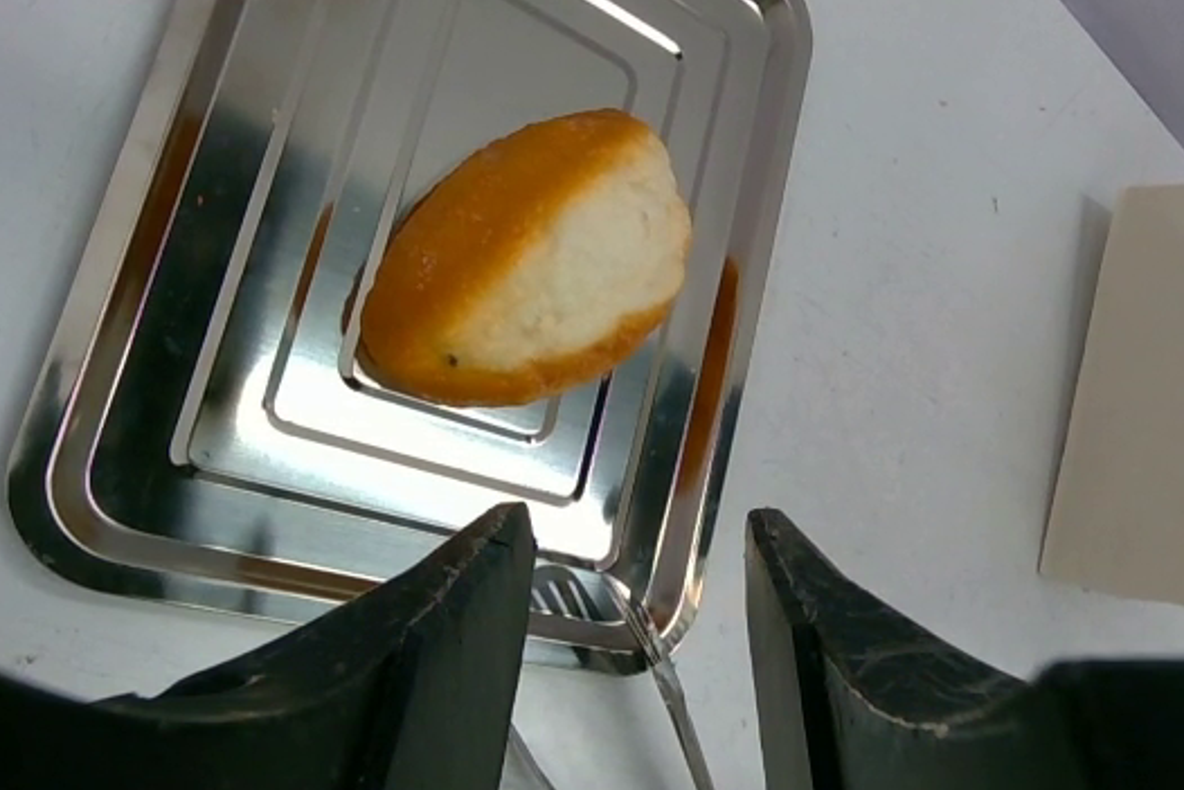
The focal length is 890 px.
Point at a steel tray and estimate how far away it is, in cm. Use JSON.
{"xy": [372, 25], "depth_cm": 33.9}
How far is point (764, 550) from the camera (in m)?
0.130
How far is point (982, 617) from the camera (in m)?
0.518
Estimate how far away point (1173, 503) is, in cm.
50.8
